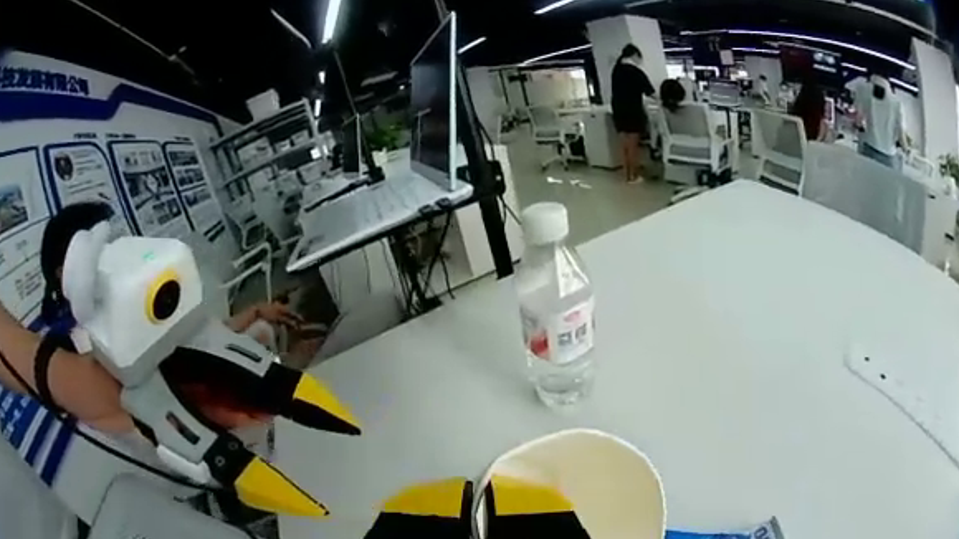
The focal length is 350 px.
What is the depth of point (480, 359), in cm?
38.4
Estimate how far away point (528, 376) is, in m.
0.344
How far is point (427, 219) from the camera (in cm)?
42.2
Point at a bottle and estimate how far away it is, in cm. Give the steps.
Position in the image: (556, 298)
Edge pixels: (519, 308), (593, 297)
Size in pixels = √((593 − 519)² + (308 − 297)²) = 75 px
Physical size ≈ 5.4 cm
Distance = focal length × physical size ÷ size in pixels = 350 × 5.4 ÷ 75 = 25.2 cm
